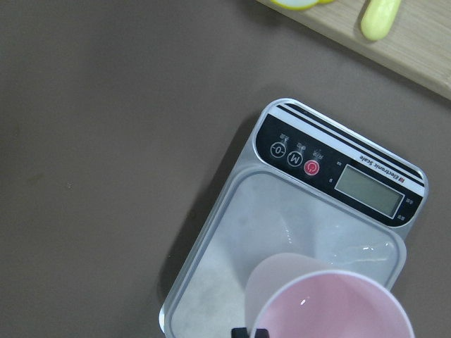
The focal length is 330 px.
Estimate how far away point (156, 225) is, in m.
0.265
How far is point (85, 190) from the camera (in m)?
0.258
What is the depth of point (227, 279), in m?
0.234
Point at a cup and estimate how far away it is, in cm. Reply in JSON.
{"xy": [359, 308], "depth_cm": 21.0}
